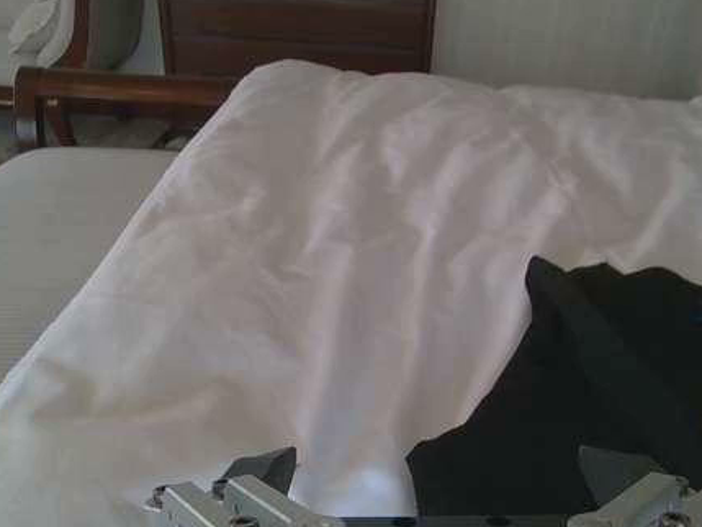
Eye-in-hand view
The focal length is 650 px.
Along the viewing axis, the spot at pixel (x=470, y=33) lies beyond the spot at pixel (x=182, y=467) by 2.96 m.
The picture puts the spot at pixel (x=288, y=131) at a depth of 0.97 m.
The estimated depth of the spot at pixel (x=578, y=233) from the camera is 0.68 m.
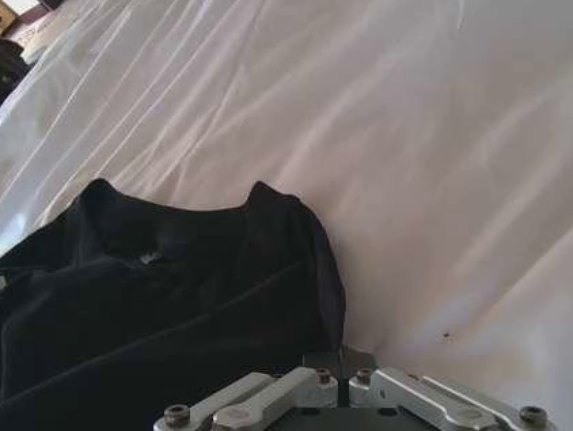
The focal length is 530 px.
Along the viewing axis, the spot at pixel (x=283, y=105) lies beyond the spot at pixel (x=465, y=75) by 0.08 m.
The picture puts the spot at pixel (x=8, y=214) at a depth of 0.53 m.
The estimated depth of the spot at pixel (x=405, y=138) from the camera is 0.27 m.
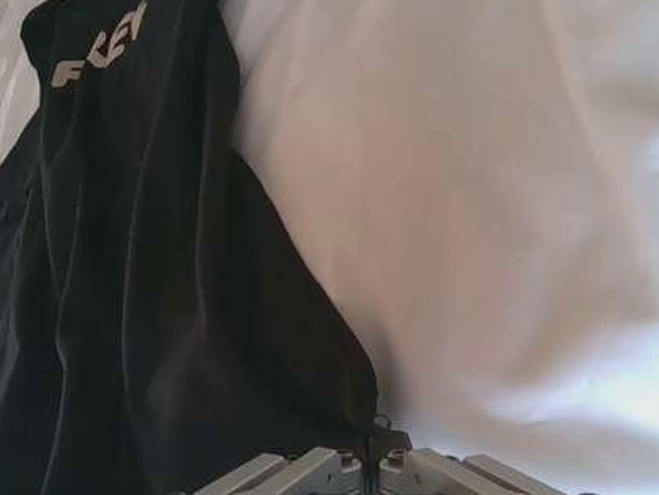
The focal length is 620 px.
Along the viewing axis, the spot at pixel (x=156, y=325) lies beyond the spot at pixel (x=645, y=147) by 0.12 m.
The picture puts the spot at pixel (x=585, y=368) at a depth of 0.19 m.
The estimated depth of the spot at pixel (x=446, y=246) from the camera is 0.23 m.
